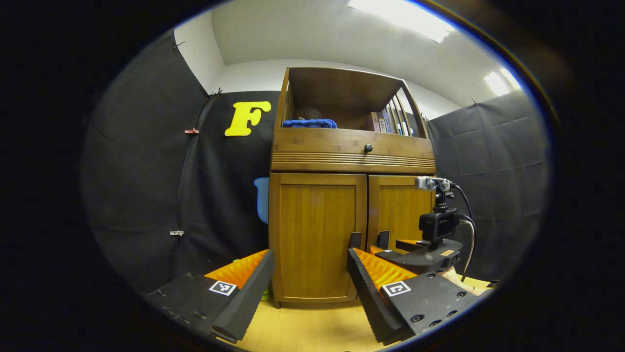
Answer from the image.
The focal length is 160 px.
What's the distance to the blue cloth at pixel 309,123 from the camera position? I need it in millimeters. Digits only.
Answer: 523
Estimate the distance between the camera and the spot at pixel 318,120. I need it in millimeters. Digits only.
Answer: 528
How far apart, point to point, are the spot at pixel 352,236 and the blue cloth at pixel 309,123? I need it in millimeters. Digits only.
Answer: 439
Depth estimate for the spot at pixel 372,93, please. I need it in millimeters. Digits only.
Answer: 743
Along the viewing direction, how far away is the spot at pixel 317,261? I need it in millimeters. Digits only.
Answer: 407
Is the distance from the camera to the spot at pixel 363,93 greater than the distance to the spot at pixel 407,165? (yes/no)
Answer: yes
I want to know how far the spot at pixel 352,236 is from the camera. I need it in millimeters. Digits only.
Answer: 397
